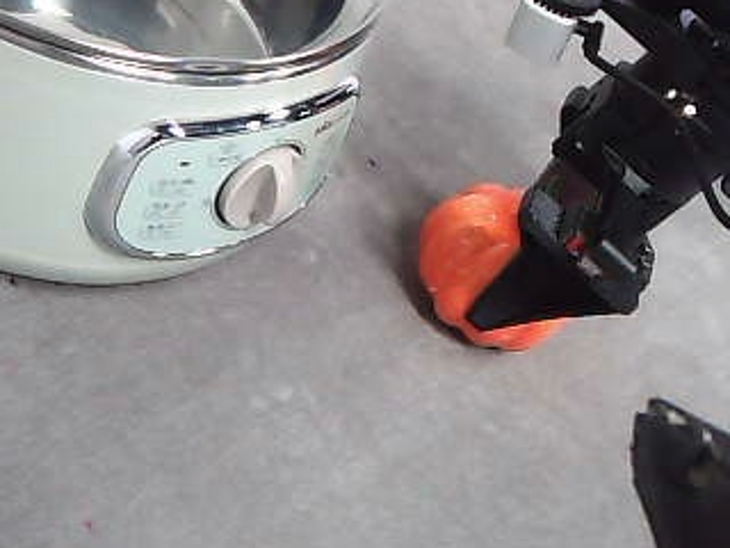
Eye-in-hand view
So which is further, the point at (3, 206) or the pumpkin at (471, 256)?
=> pumpkin at (471, 256)
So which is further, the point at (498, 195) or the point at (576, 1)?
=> point at (498, 195)
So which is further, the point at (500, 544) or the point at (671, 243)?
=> point at (671, 243)
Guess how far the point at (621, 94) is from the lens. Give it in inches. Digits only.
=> 17.1
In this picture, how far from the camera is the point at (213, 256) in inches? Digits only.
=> 17.5
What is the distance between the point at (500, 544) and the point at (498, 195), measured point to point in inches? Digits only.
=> 6.4
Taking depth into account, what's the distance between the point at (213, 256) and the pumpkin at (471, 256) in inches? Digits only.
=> 4.8
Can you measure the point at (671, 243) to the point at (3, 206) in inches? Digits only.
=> 16.0
